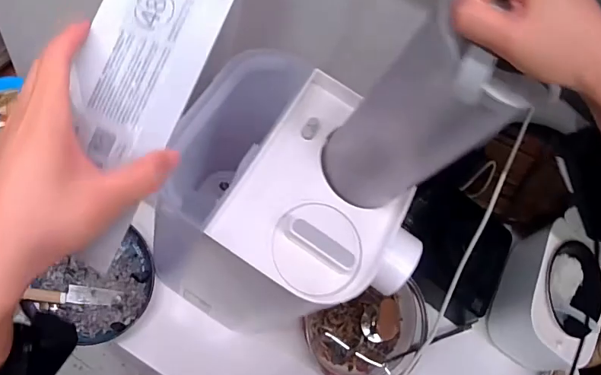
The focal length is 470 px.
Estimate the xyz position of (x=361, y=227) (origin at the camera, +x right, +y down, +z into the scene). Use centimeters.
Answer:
(5.9, 3.8, 44.9)

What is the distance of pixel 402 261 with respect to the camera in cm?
45.0

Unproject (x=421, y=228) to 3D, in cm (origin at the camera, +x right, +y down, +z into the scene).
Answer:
(21.8, 7.3, 81.4)

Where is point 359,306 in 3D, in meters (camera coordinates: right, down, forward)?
(0.100, 0.183, 0.720)

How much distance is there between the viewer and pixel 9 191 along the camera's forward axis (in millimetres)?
199

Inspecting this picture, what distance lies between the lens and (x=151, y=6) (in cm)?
24.8

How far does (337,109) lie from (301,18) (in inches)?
4.10

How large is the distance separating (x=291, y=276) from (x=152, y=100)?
0.689ft

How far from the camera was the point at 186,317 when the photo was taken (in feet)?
2.13

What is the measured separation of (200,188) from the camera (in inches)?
24.09

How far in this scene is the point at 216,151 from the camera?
1.985 ft

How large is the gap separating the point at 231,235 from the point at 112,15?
0.689ft

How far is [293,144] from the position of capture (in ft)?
1.49

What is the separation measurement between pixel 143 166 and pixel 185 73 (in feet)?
0.20

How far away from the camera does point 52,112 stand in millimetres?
209

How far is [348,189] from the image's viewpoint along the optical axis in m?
0.45
